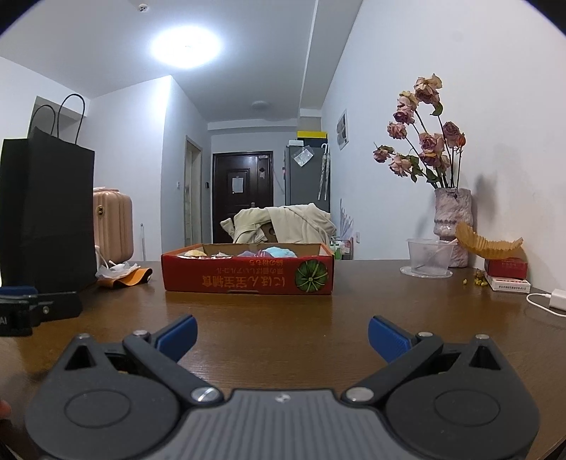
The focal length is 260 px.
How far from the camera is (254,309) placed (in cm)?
40.1

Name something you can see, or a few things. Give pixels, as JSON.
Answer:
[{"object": "white charger", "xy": [557, 297]}]

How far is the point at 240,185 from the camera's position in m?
4.949

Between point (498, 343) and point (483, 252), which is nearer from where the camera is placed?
point (498, 343)

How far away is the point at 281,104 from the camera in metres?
3.823

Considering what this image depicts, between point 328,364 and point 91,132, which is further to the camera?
point 91,132

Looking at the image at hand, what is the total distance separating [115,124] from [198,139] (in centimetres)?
163.3

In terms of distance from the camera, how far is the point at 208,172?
4740mm

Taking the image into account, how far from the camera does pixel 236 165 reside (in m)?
4.876

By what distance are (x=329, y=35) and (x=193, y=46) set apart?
4.672 feet

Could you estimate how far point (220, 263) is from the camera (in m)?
0.469

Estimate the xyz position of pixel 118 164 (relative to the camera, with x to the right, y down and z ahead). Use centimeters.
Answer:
(-207.3, -114.6, 266.5)

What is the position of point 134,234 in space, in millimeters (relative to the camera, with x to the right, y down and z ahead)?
(-1810, -255, 2810)

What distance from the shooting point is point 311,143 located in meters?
3.239

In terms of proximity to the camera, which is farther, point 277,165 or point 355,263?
point 277,165

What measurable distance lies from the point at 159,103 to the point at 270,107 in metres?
1.994

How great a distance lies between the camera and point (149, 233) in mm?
2817

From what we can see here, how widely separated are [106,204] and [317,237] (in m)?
0.981
